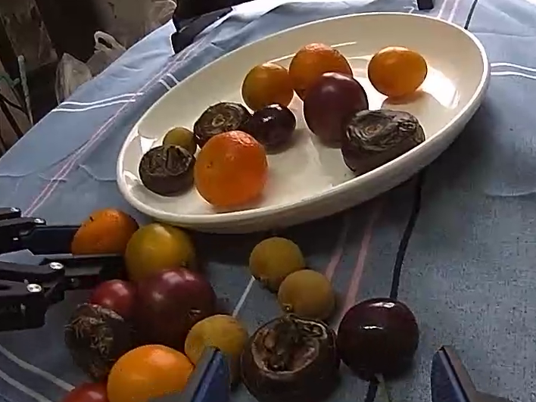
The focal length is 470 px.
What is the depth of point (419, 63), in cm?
28.6
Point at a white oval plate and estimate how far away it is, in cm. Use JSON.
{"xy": [360, 35], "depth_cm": 36.4}
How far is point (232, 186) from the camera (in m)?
0.246
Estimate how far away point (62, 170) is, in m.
0.399
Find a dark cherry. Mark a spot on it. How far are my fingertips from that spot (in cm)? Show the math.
Where the fingertips would meet: at (336, 366), depth ≈ 12.9 cm
Dark cherry: at (377, 332), depth ≈ 16.1 cm
Ahead = object depth - fingertip depth = 16.1 - 12.9 = 3.2 cm
Right of the fingertips ≈ 1.5 cm
Down from the fingertips ≈ -0.3 cm
Straight-line distance = √(ahead² + right² + down²) = √(3.2² + 1.5² + (-0.3)²) = 3.5 cm
